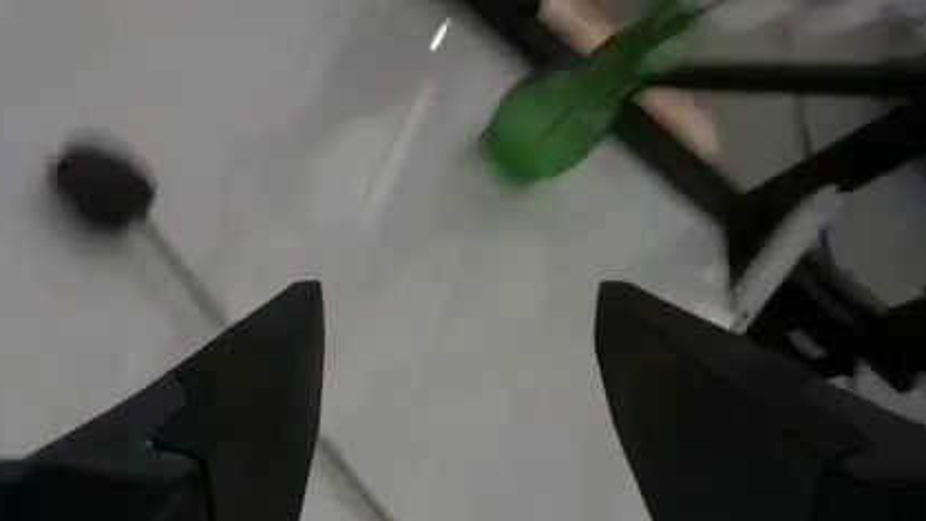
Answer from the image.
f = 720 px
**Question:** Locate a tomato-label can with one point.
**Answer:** not in the image

**Question:** Say whether the arm needs to shift left or right to align with the dark bud at x=102, y=186.
**Answer:** left

